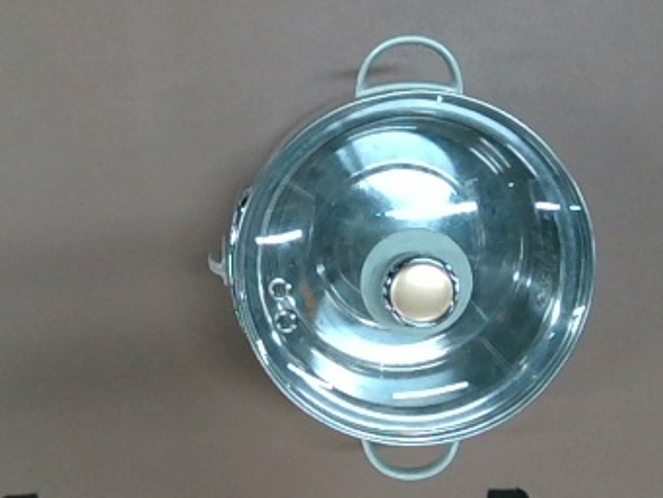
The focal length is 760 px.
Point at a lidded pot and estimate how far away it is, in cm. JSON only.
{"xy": [413, 286], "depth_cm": 46.2}
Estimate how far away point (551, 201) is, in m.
0.531
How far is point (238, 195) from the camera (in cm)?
63.1
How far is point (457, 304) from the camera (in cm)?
46.4
